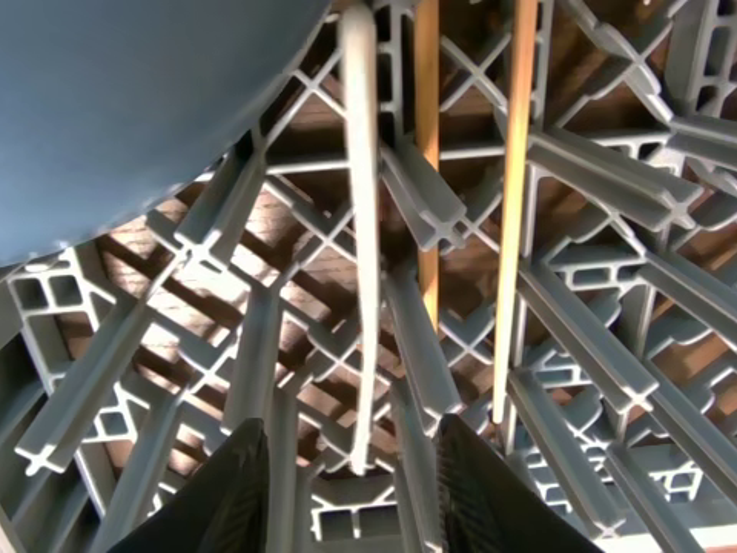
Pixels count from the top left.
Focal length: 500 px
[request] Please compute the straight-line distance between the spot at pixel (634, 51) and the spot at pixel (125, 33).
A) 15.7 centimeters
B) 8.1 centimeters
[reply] A)
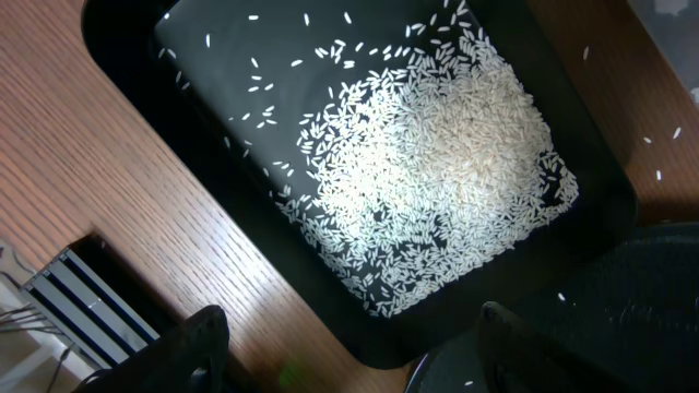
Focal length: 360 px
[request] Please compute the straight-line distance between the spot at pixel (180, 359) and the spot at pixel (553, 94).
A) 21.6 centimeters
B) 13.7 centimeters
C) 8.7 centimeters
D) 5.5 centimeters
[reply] A)
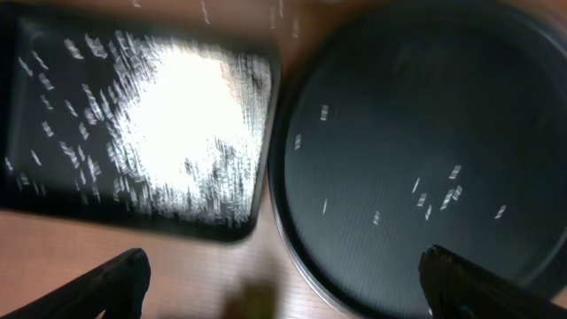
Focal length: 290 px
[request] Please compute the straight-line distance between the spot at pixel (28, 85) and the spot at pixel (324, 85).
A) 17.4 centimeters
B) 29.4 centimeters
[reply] B)
